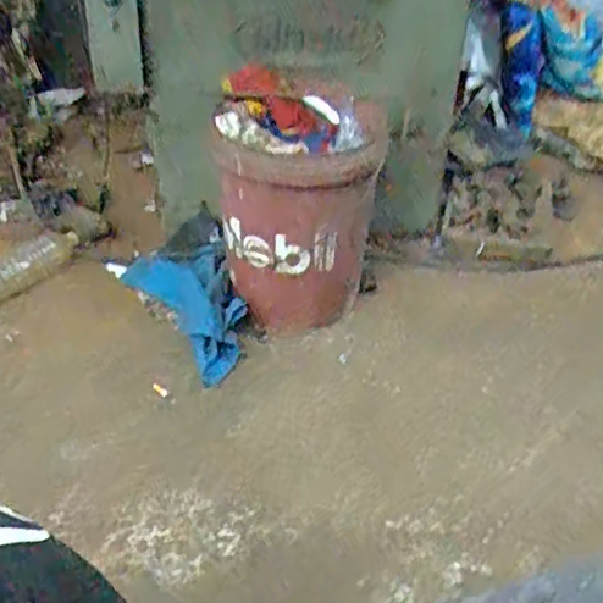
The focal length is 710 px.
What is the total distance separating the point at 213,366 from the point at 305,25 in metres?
0.63

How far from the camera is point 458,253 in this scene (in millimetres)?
1517

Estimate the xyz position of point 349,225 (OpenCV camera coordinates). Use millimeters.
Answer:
(84, -133, 1238)

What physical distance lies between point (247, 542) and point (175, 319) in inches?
19.93

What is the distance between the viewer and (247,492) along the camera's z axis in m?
1.07

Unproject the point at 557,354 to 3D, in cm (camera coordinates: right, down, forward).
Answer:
(47.7, 9.9, 132.0)

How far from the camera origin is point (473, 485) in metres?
1.08

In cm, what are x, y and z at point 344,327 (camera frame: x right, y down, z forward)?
(8.2, 5.0, 135.0)

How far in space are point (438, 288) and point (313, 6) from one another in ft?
1.91

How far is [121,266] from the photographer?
1486 millimetres

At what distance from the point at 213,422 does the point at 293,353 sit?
200mm

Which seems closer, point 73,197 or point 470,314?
point 470,314

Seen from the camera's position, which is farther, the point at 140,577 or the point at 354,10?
the point at 354,10

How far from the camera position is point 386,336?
4.375 feet

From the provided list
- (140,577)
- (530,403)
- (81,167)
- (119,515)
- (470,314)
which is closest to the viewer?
(140,577)

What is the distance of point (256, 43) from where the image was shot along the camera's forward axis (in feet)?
4.09

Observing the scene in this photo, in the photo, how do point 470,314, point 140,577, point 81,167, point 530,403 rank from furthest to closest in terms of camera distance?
point 81,167 → point 470,314 → point 530,403 → point 140,577

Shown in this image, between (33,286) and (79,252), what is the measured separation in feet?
0.51

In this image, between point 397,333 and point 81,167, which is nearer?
point 397,333

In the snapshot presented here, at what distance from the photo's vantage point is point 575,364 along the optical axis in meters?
1.31

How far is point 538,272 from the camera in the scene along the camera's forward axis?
58.51 inches

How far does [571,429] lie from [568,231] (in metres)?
0.56

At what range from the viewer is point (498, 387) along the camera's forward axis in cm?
122.9
